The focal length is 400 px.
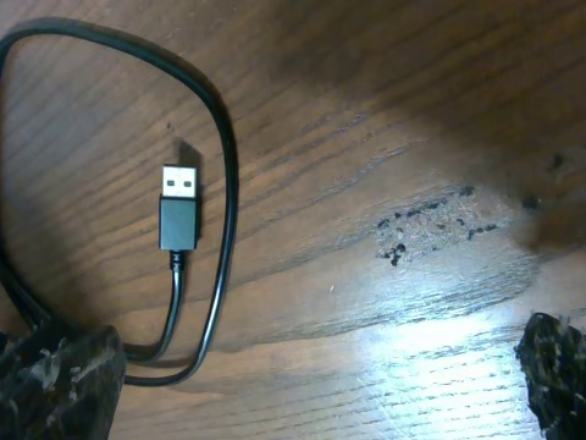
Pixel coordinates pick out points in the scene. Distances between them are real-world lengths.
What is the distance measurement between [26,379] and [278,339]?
0.101 m

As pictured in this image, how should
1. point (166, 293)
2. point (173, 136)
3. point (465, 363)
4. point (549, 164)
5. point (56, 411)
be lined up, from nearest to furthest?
1. point (56, 411)
2. point (549, 164)
3. point (465, 363)
4. point (173, 136)
5. point (166, 293)

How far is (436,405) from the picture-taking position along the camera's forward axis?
13.9 centimetres

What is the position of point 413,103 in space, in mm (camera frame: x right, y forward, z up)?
(36, 115, 34)

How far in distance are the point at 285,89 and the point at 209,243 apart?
0.224 feet

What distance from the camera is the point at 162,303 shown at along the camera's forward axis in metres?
0.182

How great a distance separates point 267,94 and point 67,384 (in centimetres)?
9.9

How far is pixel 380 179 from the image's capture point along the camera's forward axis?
126 mm

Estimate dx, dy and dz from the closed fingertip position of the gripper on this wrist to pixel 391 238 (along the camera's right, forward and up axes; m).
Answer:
(0.028, 0.034, 0.028)

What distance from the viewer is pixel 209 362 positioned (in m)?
0.180

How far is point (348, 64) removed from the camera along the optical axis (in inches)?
4.73

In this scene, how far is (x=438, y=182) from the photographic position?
118mm

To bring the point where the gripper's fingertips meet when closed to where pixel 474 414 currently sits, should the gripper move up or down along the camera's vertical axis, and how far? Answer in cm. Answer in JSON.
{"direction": "down", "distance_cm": 3.3}

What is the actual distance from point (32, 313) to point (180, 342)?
10.2 cm

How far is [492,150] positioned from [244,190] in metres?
0.084

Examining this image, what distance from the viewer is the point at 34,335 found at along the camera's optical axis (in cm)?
18.9

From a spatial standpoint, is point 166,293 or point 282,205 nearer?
point 282,205

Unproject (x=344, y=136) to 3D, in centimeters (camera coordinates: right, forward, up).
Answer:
(1.7, 12.7, 2.7)

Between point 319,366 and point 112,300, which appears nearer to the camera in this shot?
point 319,366

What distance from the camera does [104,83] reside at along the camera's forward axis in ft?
0.533

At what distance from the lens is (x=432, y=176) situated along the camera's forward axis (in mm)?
119

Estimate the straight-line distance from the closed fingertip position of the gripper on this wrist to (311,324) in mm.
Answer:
57

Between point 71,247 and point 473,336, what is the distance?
7.25 inches

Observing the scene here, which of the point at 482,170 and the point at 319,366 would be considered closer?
the point at 482,170

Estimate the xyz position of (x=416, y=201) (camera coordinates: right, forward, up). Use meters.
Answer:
(0.039, 0.122, 0.006)

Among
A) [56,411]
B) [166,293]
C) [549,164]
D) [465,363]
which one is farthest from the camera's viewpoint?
[166,293]

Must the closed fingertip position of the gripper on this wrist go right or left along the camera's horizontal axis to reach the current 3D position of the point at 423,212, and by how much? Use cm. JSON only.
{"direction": "right", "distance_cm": 3.7}
